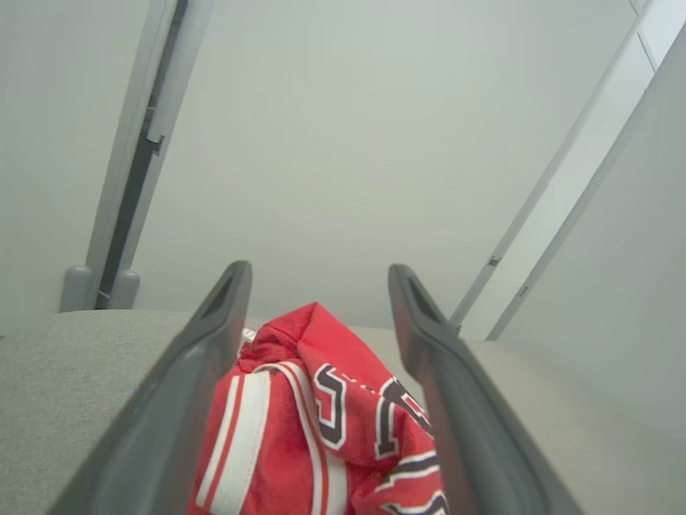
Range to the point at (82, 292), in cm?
Approx. 58.5 cm
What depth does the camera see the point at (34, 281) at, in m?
Approx. 0.542 m
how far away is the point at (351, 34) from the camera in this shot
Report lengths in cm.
Approx. 61.8 cm
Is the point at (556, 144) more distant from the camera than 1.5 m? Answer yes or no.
No
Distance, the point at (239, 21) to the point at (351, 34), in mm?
Approx. 204 mm
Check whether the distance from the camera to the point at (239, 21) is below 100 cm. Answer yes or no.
Yes
